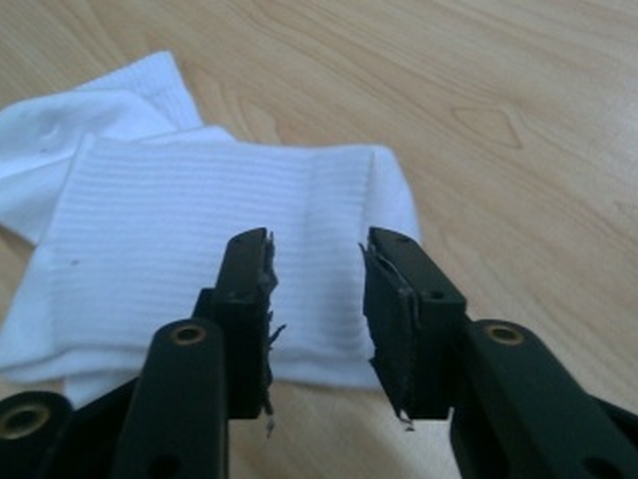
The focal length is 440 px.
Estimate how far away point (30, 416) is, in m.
0.058
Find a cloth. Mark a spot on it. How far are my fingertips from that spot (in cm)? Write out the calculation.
Where the fingertips would meet: pixel (314, 264), depth ≈ 11.2 cm
Cloth: pixel (96, 170), depth ≈ 15.1 cm
Forward = object depth - fingertip depth = 15.1 - 11.2 = 3.9 cm
Right of the fingertips ≈ -7.3 cm
Down from the fingertips ≈ -3.0 cm
Total distance = √(forward² + right² + down²) = √(3.9² + (-7.3)² + (-3.0)²) = 8.8 cm
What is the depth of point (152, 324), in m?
0.131
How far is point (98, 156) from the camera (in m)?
0.153
